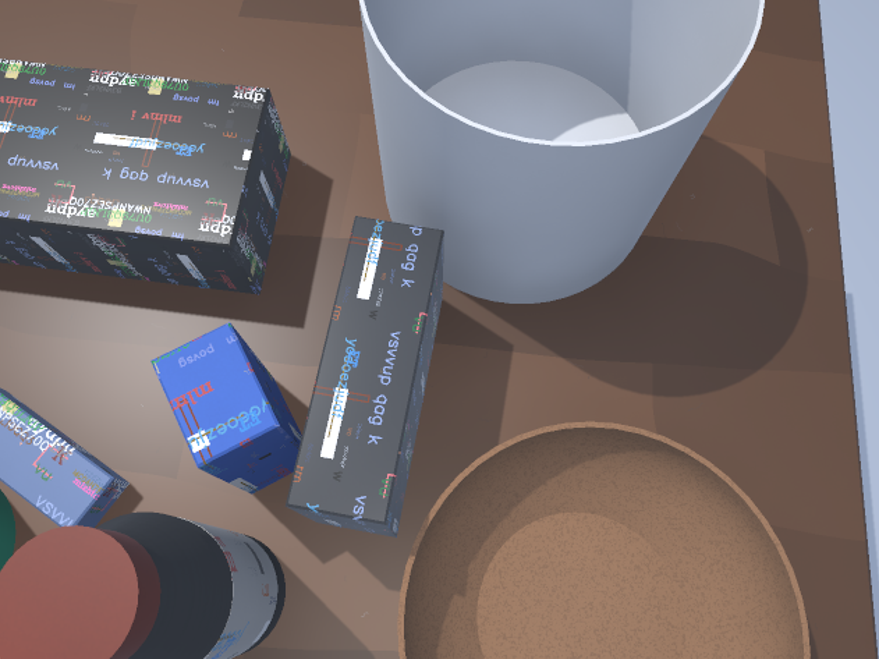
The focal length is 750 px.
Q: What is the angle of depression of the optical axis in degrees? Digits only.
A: 71
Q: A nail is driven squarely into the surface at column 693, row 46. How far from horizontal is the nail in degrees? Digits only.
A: 0
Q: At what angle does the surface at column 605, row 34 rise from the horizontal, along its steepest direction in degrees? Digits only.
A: 90
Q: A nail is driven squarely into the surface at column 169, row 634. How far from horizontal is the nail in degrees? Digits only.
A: 18
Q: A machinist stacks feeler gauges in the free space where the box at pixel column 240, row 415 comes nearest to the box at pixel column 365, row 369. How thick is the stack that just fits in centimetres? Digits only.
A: 0.6
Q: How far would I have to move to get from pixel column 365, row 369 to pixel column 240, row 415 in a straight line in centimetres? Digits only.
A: 3.9
